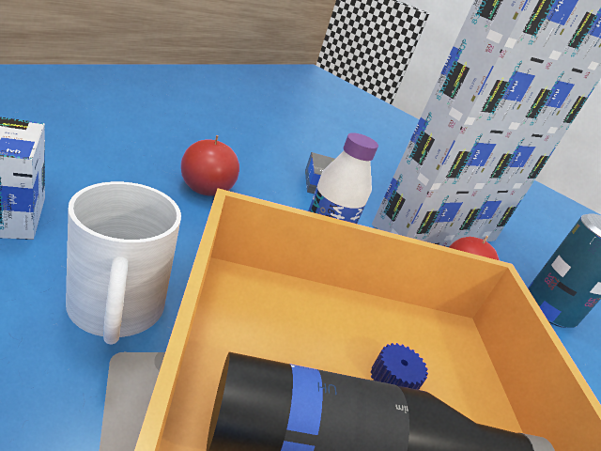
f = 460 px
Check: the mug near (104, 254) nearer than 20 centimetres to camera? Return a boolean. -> false
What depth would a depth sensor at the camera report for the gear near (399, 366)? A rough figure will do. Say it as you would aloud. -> thirty-seven centimetres
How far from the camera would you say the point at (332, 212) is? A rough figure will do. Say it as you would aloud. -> forty-four centimetres
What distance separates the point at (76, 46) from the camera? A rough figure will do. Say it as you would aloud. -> seventy-three centimetres
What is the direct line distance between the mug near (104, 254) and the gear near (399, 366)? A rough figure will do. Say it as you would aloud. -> twenty-four centimetres
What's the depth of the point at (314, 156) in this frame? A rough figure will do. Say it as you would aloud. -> sixty-five centimetres
